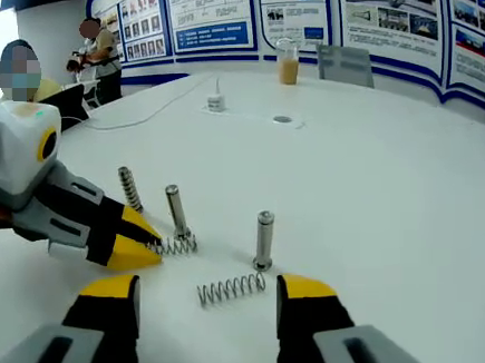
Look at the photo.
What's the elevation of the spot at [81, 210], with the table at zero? Its height is 0.054 metres.
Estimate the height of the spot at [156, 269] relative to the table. Its height is 0.000 metres.
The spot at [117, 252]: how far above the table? It's 0.036 metres up.
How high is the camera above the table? It's 0.170 metres up.
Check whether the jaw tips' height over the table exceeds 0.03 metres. Yep
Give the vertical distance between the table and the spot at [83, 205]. It's 0.058 metres up.
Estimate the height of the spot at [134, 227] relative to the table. Its height is 0.028 metres.
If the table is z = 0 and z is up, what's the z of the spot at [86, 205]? It's 0.058 metres up.
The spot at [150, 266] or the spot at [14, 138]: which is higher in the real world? The spot at [14, 138] is higher.
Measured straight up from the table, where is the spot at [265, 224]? It's 0.054 metres up.
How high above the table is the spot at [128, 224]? Its height is 0.032 metres.
